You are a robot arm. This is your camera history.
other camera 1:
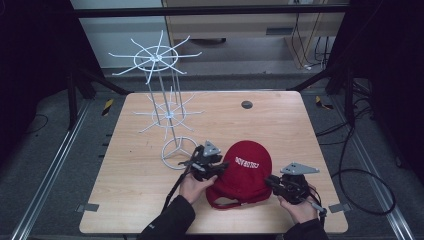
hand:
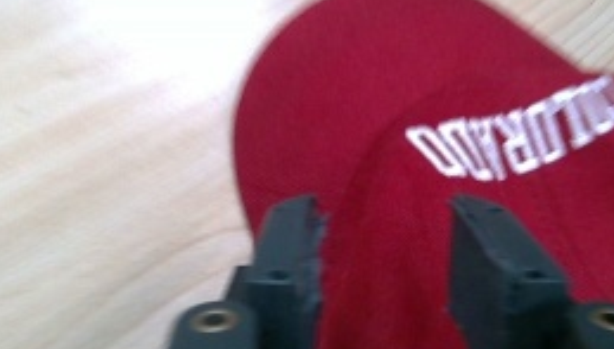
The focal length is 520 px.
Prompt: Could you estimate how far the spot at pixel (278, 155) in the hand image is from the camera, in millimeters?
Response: 197

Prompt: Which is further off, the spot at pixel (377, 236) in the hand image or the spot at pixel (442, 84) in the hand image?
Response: spot at pixel (442, 84) in the hand image

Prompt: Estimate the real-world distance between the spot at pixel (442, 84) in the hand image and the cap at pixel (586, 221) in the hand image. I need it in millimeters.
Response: 79

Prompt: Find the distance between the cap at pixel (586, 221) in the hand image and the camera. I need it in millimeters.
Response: 179

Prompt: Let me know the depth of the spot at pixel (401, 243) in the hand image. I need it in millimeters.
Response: 168

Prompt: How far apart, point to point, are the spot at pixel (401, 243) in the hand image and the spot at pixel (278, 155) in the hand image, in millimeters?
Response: 59

